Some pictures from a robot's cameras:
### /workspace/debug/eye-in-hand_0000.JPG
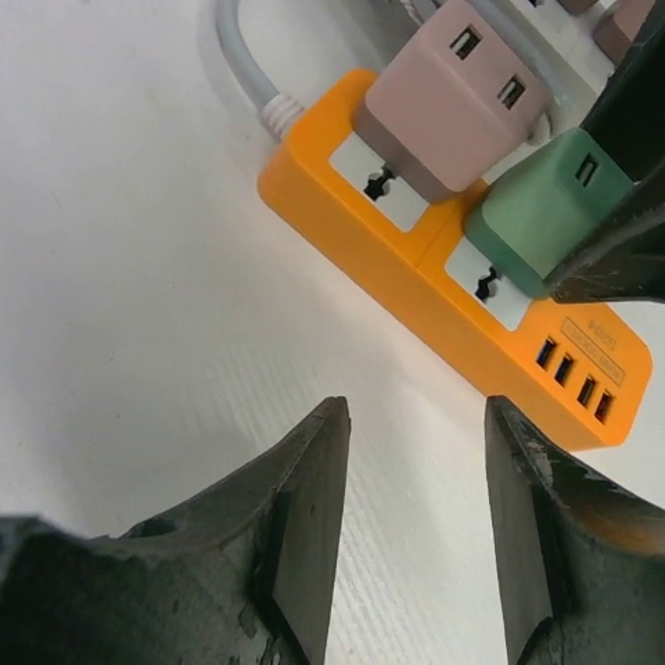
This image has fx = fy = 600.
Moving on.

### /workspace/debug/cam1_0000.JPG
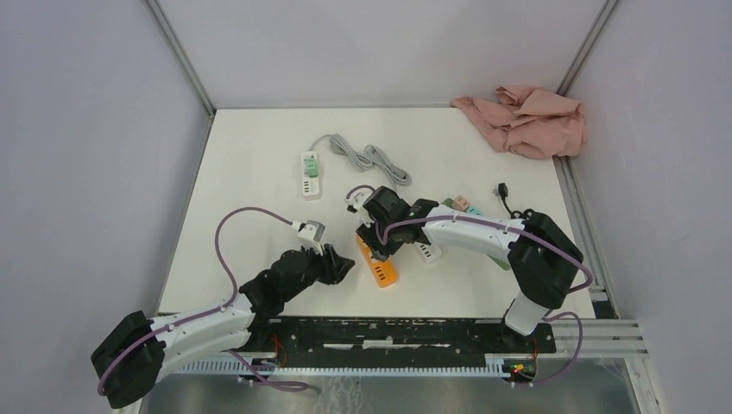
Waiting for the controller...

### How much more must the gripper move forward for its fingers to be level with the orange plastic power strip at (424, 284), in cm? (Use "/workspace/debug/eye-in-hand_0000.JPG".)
5.2

